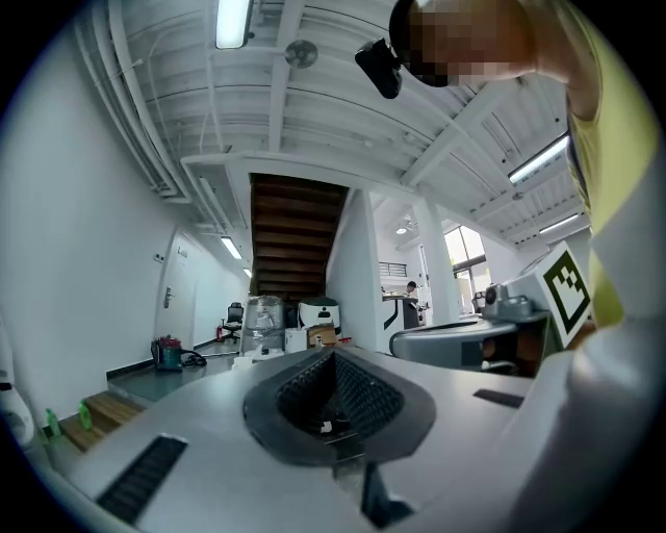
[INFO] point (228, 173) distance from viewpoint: 149.9 centimeters
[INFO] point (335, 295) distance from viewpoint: 268.2 centimeters
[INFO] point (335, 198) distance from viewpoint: 211.0 centimeters
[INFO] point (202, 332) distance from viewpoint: 282.7 centimeters
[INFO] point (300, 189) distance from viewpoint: 194.1 centimeters
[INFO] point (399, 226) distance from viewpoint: 657.0 centimeters
